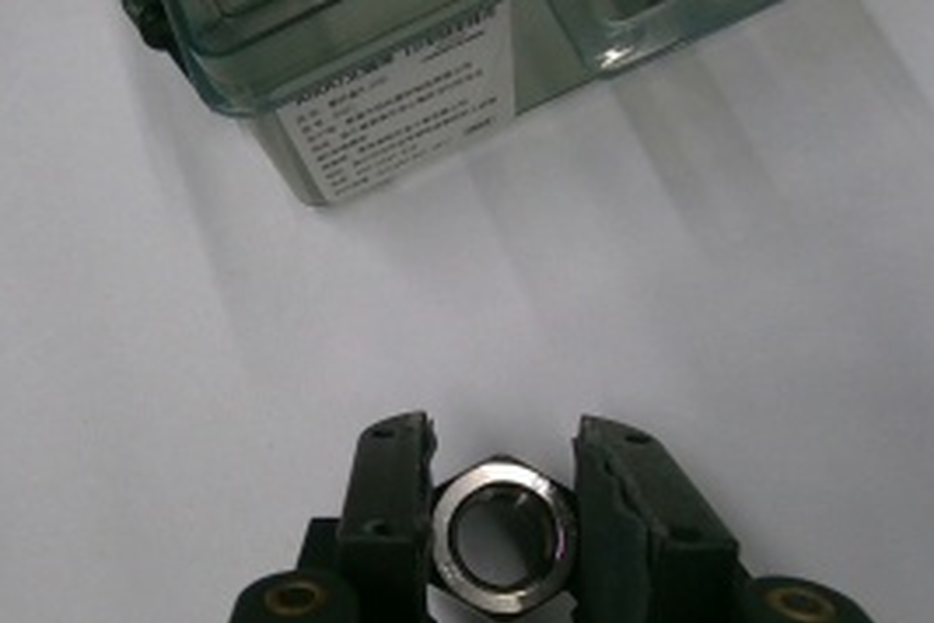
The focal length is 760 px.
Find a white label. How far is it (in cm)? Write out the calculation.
Location: (425, 96)
Opposite edges: (302, 157), (510, 57)
Size in the image = sqrt((510 - 302)^2 + (157 - 57)^2) = 231 px
True size ≈ 3.5 cm
Distance from the camera = focal length * true size / size in the image = 760 * 3.5 / 231 = 11.5 cm
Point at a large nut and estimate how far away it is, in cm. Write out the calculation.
Location: (501, 481)
Opposite edges: (505, 460), (505, 617)
Size in the image = 617 - 460 = 157 px
True size ≈ 1.8 cm
Distance from the camera = focal length * true size / size in the image = 760 * 1.8 / 157 = 8.7 cm
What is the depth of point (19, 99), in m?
0.15
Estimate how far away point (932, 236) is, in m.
0.12
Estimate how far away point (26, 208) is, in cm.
14.7
